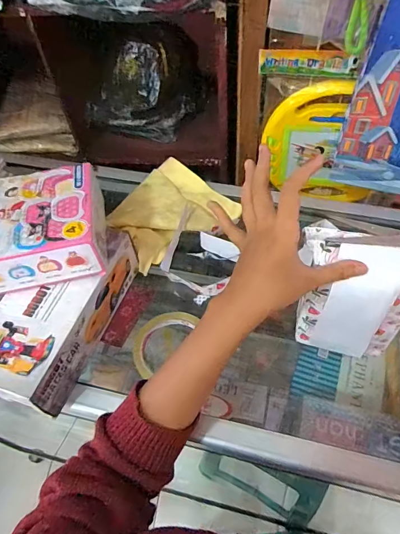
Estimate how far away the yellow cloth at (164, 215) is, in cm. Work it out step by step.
Opposite edges: (139, 272), (240, 204)
Real size ≈ 18.5 cm
Size in the image = √((240 − 139)² + (272 − 204)²) = 122 px
Focal length ≈ 380 px
Depth = focal length × real size ÷ size in the image = 380 × 18.5 ÷ 122 = 57.6 cm
